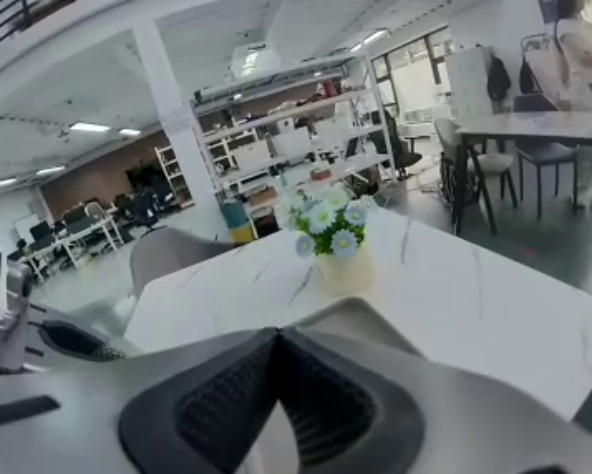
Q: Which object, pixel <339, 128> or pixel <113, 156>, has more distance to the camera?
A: Pixel <113, 156>
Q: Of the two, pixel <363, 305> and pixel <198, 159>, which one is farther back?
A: Pixel <198, 159>
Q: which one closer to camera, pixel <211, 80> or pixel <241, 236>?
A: Pixel <241, 236>
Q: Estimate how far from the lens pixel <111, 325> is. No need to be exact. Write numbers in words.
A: Eight feet
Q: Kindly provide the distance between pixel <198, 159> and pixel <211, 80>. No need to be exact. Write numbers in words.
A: Eleven feet
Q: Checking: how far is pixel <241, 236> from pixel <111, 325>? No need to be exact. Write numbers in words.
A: Six feet
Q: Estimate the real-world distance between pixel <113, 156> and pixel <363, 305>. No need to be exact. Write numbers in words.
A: Twenty-two feet
